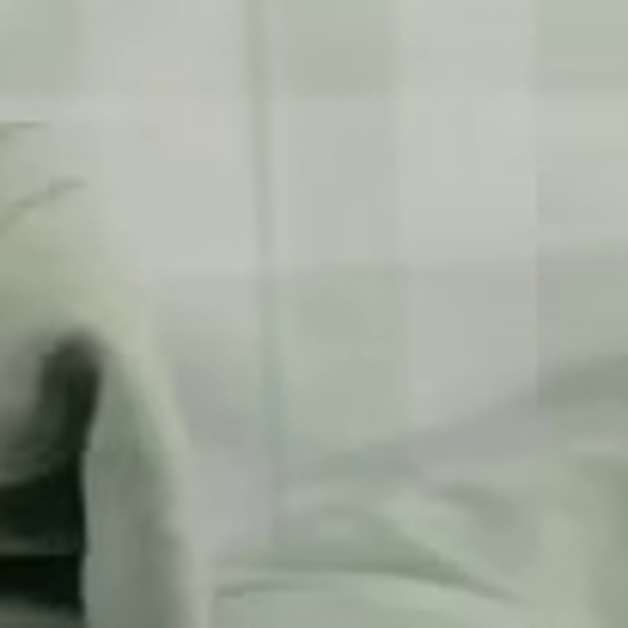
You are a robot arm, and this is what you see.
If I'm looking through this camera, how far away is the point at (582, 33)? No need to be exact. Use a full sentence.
The photo places the point at (582, 33) at a depth of 15in.
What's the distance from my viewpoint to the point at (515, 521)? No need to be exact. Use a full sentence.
Measured from the camera, the point at (515, 521) is 14in away.
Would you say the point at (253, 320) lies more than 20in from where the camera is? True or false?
False.
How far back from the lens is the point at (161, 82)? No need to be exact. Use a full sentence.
The estimated depth of the point at (161, 82) from the camera is 12in.
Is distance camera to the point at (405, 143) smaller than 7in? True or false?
False.
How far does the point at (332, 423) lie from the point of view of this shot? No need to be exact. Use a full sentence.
In this image, the depth of the point at (332, 423) is roughly 13in.
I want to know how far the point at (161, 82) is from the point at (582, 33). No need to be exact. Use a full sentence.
A straight line from the point at (161, 82) to the point at (582, 33) would be 4in long.
